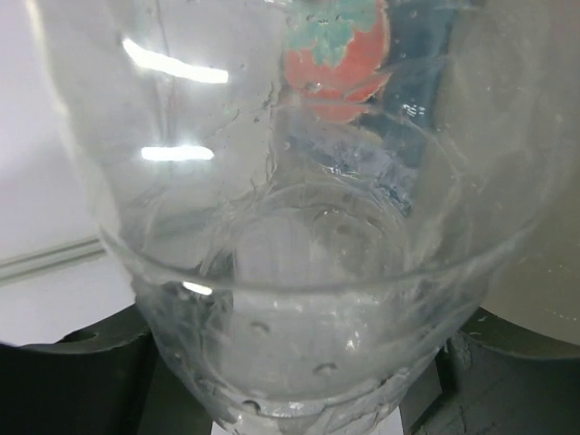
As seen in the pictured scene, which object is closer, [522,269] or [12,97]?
[522,269]

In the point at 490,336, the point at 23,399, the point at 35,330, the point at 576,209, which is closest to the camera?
the point at 23,399

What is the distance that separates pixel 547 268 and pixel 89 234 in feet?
2.336

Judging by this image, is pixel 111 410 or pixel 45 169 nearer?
pixel 111 410

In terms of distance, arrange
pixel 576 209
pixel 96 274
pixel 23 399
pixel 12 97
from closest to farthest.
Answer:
pixel 23 399, pixel 576 209, pixel 12 97, pixel 96 274

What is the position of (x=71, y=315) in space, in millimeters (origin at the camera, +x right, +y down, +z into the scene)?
(-338, 152, 640)

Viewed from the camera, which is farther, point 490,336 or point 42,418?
point 490,336

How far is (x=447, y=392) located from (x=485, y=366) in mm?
19

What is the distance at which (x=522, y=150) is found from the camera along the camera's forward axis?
346 millimetres

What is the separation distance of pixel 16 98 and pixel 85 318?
1.096 ft

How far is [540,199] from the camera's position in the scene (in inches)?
14.29

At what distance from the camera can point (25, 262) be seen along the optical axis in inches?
27.19

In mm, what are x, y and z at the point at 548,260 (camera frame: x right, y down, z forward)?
(248, 41, 378)

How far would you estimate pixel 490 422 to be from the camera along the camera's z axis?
6.5 centimetres

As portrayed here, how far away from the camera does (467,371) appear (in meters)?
0.071

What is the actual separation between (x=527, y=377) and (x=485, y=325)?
0.88 inches

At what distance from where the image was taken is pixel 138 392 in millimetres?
72

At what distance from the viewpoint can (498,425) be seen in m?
0.063

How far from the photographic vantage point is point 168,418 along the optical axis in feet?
0.274

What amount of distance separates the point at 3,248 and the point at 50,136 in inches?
8.51

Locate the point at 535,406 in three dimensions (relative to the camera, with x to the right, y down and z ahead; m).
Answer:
(0.033, 0.025, 0.053)

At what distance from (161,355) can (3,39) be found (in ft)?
1.962

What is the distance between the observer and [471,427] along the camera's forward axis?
0.072 m
